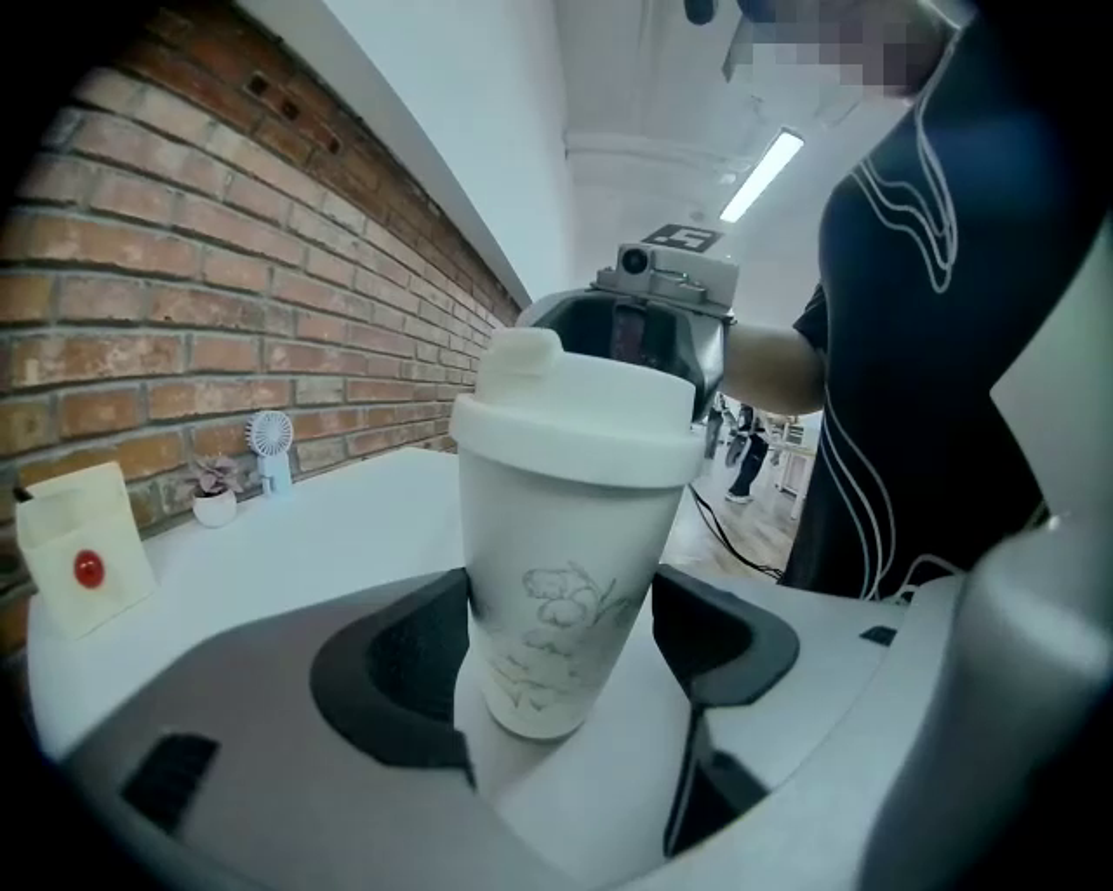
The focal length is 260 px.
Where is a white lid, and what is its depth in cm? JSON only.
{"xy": [546, 409], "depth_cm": 5.3}
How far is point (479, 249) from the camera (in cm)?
77.4
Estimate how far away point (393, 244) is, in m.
0.469
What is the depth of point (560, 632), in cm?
6.4
